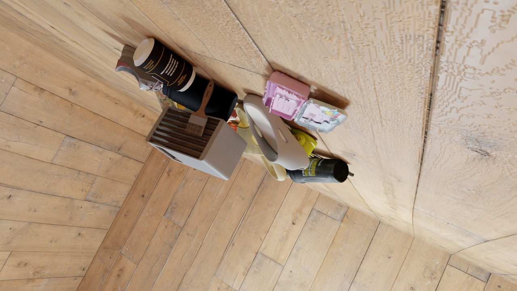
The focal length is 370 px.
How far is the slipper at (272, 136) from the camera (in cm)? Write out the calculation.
Edges: (246, 94), (300, 170)
True span parallel to the image plane ~ 23.0 cm
Apparent span = sqrt((300 - 246)**2 + (170 - 94)**2) = 93 px
Depth = focal length * true span / apparent span = 370 * 23.0 / 93 = 91.5 cm
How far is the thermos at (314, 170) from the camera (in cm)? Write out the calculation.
Edges: (286, 170), (348, 170)
True span parallel to the image plane ~ 20.3 cm
Apparent span = 348 - 286 = 62 px
Depth = focal length * true span / apparent span = 370 * 20.3 / 62 = 121.1 cm
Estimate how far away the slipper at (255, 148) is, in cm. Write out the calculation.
Edges: (235, 106), (284, 180)
True span parallel to the image plane ~ 25.1 cm
Apparent span = sqrt((284 - 235)**2 + (180 - 106)**2) = 89 px
Depth = focal length * true span / apparent span = 370 * 25.1 / 89 = 104.3 cm
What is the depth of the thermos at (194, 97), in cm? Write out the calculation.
Edges: (164, 85), (229, 117)
True span parallel to the image plane ~ 18.7 cm
Apparent span = sqrt((229 - 164)**2 + (117 - 85)**2) = 72 px
Depth = focal length * true span / apparent span = 370 * 18.7 / 72 = 96.1 cm
